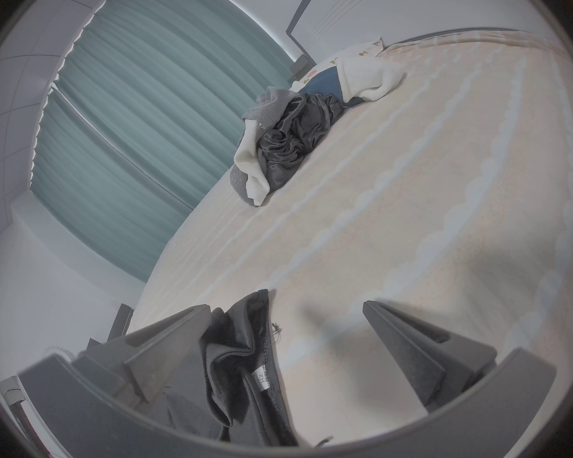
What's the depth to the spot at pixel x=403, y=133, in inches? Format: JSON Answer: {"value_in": 6.1}
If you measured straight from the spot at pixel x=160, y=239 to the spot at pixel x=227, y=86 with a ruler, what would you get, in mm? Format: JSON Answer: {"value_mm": 1807}
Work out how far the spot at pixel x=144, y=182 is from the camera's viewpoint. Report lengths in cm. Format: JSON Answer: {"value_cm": 133.2}
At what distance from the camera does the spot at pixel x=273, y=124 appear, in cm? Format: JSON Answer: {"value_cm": 26.3}
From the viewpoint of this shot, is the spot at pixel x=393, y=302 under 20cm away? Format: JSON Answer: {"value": true}
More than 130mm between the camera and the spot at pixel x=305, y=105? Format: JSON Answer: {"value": true}
